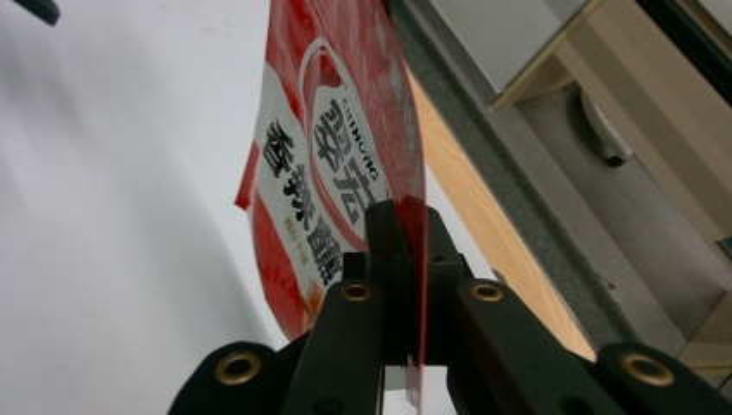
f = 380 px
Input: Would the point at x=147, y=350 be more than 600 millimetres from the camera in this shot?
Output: No.
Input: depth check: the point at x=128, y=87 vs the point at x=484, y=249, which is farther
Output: Farther: the point at x=484, y=249
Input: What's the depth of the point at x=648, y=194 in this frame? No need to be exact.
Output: Approximately 1666 millimetres.
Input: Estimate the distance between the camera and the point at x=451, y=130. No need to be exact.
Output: The point at x=451, y=130 sits about 1425 millimetres away.
